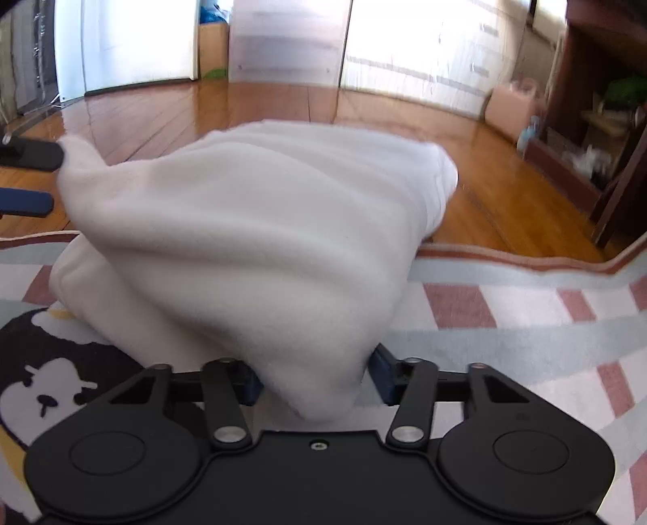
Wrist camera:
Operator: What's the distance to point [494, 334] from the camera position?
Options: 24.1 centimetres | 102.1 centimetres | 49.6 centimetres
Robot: 24.1 centimetres
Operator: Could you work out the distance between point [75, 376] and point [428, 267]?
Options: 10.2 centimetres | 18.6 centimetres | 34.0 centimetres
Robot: 34.0 centimetres
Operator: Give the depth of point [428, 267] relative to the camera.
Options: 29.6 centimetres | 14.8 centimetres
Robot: 29.6 centimetres
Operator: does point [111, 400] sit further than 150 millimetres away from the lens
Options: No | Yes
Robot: No
